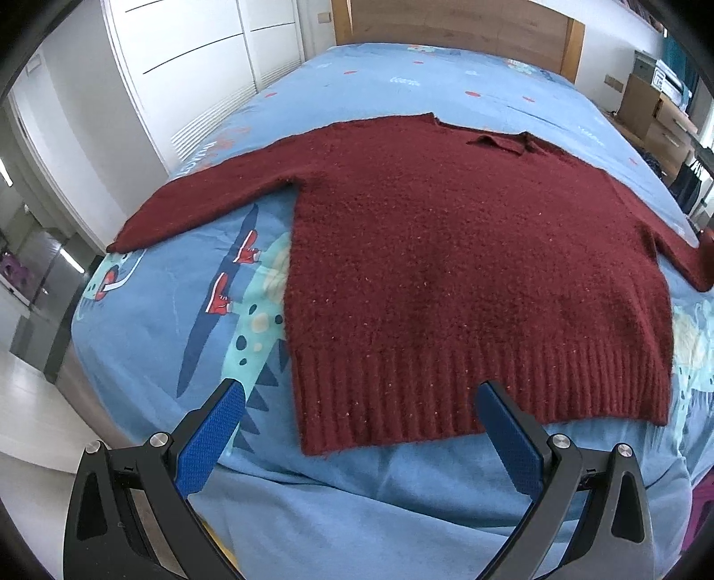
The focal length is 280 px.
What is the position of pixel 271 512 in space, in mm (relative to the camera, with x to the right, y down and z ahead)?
(-68, 164, 159)

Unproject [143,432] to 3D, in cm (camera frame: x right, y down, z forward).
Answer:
(-23.7, 14.3, 20.4)

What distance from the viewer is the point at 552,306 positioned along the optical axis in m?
0.200

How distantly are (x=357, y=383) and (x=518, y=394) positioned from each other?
0.124 meters

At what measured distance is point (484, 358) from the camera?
193mm

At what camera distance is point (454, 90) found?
18.93 inches

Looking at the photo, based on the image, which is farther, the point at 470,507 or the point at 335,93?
the point at 335,93

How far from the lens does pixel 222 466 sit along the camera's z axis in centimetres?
19.0

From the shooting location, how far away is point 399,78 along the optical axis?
52.9cm

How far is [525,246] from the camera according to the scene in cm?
23.1

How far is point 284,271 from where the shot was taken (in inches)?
10.09

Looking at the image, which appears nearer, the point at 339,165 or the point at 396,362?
the point at 396,362

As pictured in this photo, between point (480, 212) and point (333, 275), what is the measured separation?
6.51 inches

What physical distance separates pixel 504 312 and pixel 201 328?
279mm

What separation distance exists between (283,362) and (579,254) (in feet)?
1.033

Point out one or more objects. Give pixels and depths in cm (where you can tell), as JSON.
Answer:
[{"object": "sweater", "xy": [473, 267], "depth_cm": 22.5}, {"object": "wooden headboard", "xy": [454, 27]}, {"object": "white wardrobe", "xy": [201, 67]}, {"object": "blue bedsheet", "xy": [357, 486], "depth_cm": 17.6}]

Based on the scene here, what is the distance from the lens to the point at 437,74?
0.570m

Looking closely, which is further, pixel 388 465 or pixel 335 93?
pixel 335 93
